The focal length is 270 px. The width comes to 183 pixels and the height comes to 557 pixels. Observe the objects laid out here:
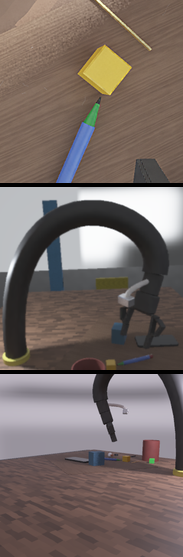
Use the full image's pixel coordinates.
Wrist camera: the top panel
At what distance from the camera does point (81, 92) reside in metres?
0.236

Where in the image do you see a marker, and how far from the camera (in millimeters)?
(68,171), 224 millimeters

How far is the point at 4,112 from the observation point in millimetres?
223

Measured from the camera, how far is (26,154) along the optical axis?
0.228m

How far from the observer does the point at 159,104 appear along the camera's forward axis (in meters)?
0.251

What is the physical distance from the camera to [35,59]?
0.743ft

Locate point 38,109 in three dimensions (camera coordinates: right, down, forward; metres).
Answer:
(-0.046, 0.015, 0.229)

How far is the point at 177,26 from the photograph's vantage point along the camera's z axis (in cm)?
25.1

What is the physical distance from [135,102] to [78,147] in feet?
0.216

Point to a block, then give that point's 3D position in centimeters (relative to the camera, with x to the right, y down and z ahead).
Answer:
(105, 70), at (1.0, -1.6, 21.0)

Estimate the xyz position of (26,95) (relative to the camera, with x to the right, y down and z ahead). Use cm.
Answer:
(-5.6, 0.4, 22.6)

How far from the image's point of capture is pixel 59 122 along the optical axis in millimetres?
233

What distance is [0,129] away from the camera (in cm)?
22.3
